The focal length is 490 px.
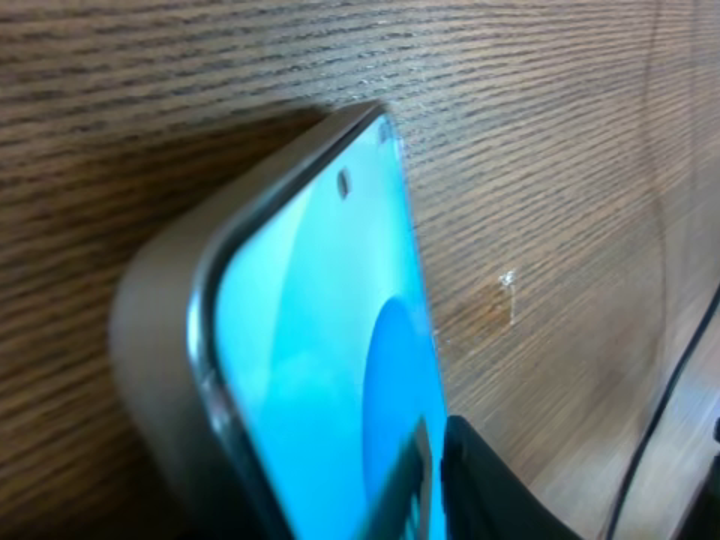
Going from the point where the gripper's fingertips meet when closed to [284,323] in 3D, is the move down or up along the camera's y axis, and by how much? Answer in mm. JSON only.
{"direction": "up", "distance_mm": 27}

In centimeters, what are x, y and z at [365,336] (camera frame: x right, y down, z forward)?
(0.1, 1.1, 7.9)

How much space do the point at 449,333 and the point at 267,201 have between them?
3.04 inches

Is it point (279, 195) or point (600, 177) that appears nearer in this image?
point (279, 195)

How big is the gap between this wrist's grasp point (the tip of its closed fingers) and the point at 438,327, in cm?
3.8

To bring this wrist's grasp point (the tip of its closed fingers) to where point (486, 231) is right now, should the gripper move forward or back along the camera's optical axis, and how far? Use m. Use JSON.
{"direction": "forward", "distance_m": 0.033}

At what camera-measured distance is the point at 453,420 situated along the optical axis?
0.089m

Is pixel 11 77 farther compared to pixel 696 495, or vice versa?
pixel 696 495

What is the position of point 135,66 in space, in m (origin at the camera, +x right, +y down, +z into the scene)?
(-0.031, -0.028, 0.068)

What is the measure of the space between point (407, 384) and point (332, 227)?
38 millimetres

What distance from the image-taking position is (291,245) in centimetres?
6.3

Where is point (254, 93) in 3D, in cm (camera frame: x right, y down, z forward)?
(-1.7, -2.9, 7.9)

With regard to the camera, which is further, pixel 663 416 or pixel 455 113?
pixel 663 416

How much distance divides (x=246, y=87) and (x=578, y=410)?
181 mm

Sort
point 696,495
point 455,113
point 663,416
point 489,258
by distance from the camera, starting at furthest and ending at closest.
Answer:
point 696,495, point 663,416, point 489,258, point 455,113

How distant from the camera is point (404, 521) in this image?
0.287 ft

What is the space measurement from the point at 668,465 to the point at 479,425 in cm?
27.1

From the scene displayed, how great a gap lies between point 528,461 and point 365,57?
0.149m

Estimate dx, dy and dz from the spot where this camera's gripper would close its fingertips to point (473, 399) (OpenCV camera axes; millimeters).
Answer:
(30, 4, 45)

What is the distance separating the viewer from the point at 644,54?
17.3 cm

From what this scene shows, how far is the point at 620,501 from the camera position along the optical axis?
0.867 ft

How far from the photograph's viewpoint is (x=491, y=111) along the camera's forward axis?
0.394 feet

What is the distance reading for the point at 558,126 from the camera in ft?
0.467

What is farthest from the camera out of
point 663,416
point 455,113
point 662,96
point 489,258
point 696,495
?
point 696,495

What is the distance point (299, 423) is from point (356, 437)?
0.049 feet

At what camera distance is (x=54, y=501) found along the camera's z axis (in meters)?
0.071

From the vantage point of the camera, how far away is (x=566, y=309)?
0.553 feet
